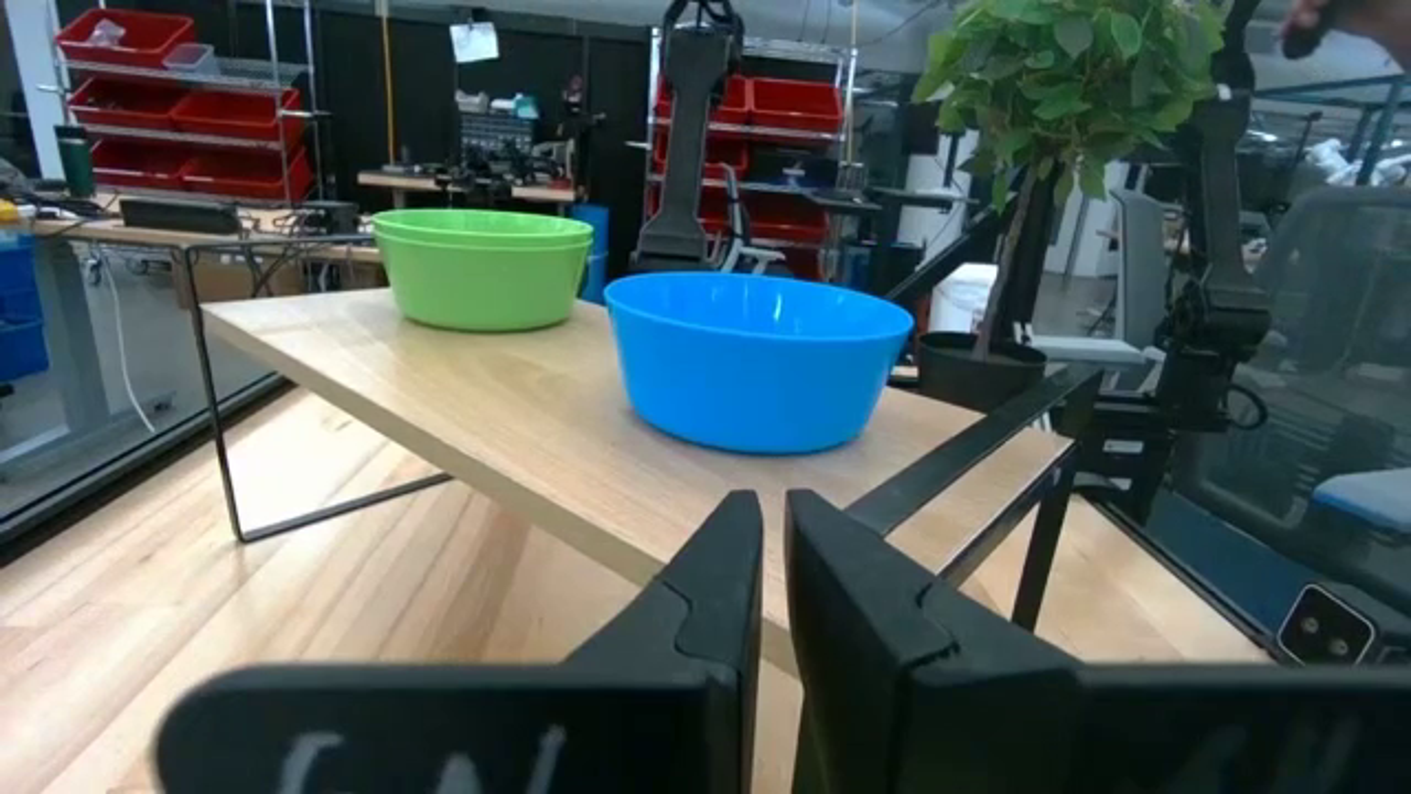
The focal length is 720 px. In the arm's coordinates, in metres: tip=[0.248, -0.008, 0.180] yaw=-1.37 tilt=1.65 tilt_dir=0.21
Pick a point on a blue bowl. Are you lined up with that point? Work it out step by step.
Blue bowl: at (757, 356)
Where the gripper would land if lowered vertically: below the picture
Error right in the picture ≈ 0.004 m
Error up in the picture ≈ 0.125 m
Picture right, in the arm's axes = (cos(yaw), sin(yaw)) = (cos(-1.37), sin(-1.37)) = (0.199, -0.980)
Picture up, in the arm's axes = (-sin(yaw), cos(yaw)) = (0.980, 0.199)
Move = error right * picture right + error up * picture up = 0.004 * (0.199, -0.980) + 0.125 * (0.980, 0.199) = (0.123, 0.021) m
New position = tip + move = (0.248, -0.008) + (0.123, 0.021) = (0.371, 0.013) m
Distance to move = sqrt(0.123^2 + 0.021^2) = 0.125 m
Lined up (within 0.02 m)? 0.125 >= 0.02, so no
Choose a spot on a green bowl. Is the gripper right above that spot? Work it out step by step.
Green bowl: at (468, 287)
Where the gripper would land if lowered vertically: below the picture
Error right in the picture ≈ -0.136 m
Error up in the picture ≈ 0.266 m
Picture right, in the arm's axes = (cos(yaw), sin(yaw)) = (cos(-1.37), sin(-1.37)) = (0.199, -0.980)
Picture up, in the arm's axes = (-sin(yaw), cos(yaw)) = (0.980, 0.199)
Move = error right * picture right + error up * picture up = -0.136 * (0.199, -0.980) + 0.266 * (0.980, 0.199) = (0.234, 0.186) m
New position = tip + move = (0.248, -0.008) + (0.234, 0.186) = (0.482, 0.178) m
Distance to move = sqrt(0.234^2 + 0.186^2) = 0.299 m
Lined up (within 0.02 m)? 0.299 >= 0.02, so no
